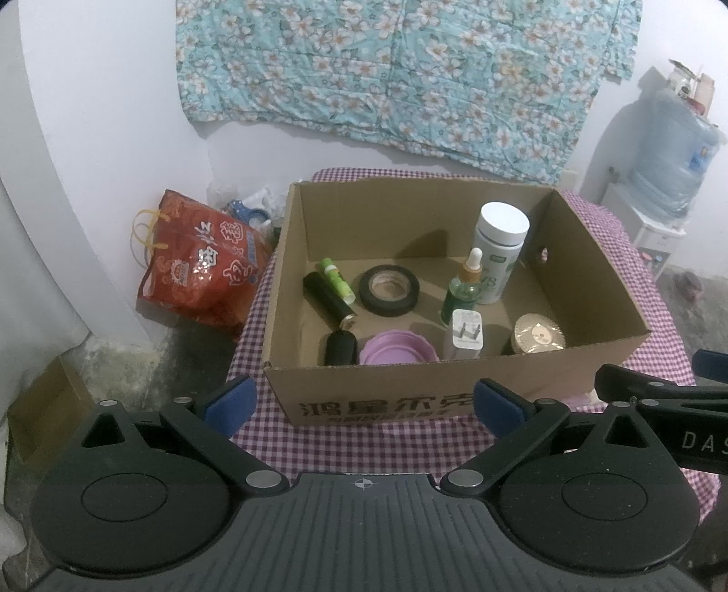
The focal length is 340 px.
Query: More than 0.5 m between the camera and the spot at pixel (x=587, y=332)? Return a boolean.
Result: false
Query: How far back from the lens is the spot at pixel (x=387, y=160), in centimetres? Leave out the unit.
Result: 100.2
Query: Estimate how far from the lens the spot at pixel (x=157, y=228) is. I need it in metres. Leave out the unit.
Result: 0.676
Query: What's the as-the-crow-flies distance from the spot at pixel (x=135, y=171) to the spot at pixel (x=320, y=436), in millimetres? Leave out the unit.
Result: 769
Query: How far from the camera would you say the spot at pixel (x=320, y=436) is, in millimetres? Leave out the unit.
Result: 269
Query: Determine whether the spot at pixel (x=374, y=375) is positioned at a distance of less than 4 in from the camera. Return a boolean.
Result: false
